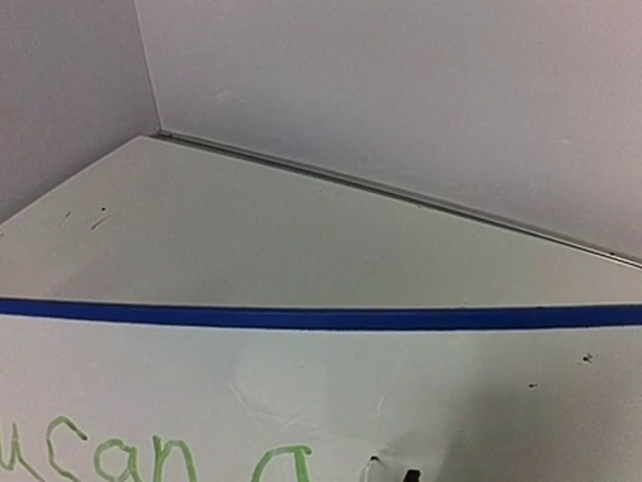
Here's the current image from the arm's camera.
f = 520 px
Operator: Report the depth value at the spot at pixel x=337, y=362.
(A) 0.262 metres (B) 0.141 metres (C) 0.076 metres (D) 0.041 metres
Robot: B
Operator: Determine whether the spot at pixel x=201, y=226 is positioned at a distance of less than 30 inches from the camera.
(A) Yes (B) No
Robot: A
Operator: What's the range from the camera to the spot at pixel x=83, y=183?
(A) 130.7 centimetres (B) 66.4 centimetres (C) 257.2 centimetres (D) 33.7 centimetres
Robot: B
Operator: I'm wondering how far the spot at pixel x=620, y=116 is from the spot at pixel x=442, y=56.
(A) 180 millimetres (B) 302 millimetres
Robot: A
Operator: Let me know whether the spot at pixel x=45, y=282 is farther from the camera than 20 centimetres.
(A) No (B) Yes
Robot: B
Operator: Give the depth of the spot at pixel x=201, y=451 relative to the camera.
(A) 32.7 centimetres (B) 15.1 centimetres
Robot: B
